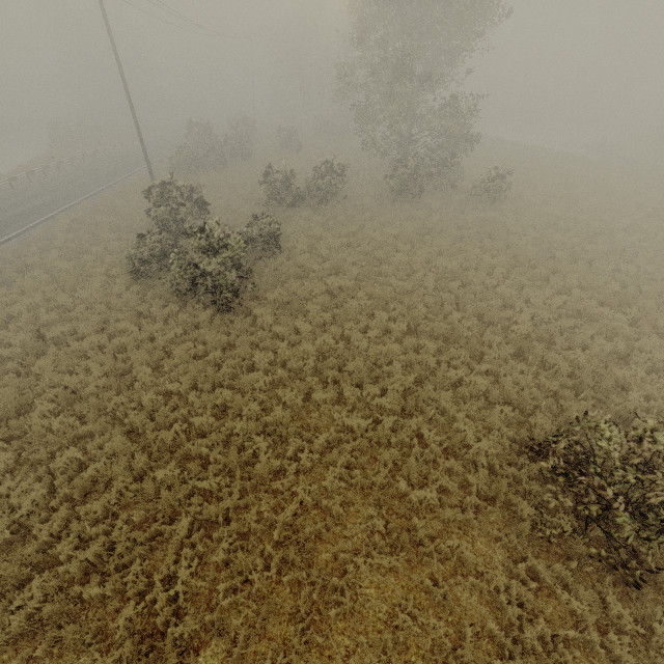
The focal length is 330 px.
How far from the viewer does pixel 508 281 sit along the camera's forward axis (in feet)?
47.1

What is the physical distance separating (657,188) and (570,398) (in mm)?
25814

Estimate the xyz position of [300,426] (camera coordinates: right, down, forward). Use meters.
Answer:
(-0.86, 2.59, 9.05)

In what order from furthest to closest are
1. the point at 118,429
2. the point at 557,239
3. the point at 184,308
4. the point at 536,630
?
the point at 557,239 → the point at 184,308 → the point at 118,429 → the point at 536,630

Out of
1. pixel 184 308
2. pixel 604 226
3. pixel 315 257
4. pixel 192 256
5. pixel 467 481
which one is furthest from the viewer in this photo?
pixel 604 226

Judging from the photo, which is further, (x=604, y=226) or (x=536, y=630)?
(x=604, y=226)

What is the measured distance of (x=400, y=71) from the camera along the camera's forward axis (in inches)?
728

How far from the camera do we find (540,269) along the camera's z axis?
1458cm

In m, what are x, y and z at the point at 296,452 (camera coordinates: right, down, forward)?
(-0.90, 3.05, 8.37)

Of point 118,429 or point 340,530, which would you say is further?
point 118,429

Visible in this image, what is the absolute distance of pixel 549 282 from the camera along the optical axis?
1395 centimetres

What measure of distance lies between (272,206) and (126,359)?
14655 millimetres

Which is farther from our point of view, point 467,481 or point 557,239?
point 557,239

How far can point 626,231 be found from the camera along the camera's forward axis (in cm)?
1850

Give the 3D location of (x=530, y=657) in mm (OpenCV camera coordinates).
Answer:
(3266, 5346, 5457)

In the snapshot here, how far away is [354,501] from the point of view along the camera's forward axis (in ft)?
24.5

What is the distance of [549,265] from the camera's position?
1484cm

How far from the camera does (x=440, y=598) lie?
19.3ft

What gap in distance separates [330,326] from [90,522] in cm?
860
